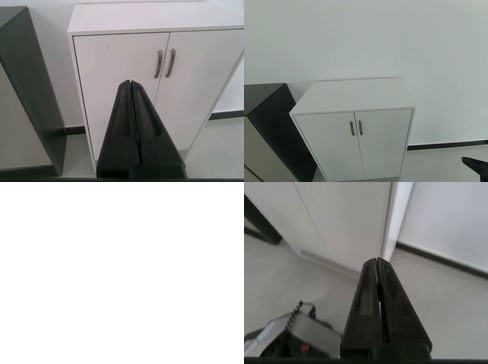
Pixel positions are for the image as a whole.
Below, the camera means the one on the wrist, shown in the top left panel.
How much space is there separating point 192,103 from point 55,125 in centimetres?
59.8

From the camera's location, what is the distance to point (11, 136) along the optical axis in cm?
55.0

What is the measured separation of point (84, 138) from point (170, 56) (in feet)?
2.326

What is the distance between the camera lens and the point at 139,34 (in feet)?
1.293

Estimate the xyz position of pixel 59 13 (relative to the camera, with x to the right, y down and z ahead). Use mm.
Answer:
(-215, -269, 564)

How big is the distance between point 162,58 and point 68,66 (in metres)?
0.417

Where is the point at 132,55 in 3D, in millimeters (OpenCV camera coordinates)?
(25, -90, 425)

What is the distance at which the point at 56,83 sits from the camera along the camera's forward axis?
0.735 m

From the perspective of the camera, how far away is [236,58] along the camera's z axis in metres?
0.490

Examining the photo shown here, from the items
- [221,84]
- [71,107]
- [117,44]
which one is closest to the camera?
[117,44]

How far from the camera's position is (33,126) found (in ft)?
1.773

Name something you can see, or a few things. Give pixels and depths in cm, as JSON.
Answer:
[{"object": "white cabinet", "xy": [122, 60], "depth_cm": 42.8}, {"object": "dark cabinet", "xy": [31, 91], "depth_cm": 52.5}]

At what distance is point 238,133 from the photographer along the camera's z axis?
1.008 meters

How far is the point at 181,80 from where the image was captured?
51.2 cm

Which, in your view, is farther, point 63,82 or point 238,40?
point 63,82

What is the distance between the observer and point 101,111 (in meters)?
0.532

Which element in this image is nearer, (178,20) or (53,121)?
(178,20)

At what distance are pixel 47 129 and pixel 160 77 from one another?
48.7 centimetres
